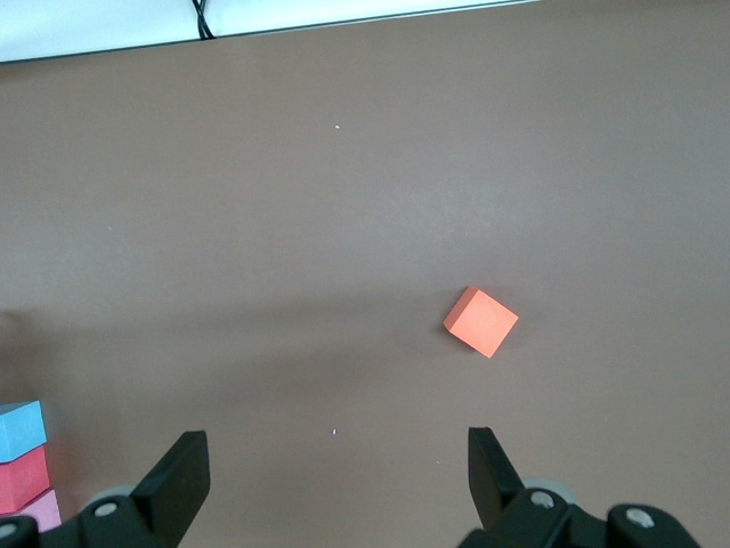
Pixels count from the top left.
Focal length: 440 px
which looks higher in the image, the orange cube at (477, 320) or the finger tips The orange cube at (477, 320).
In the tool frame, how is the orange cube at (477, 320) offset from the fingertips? Right 14.4 centimeters, down 3.5 centimeters and forward 35.8 centimeters.
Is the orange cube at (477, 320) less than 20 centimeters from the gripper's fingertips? No.
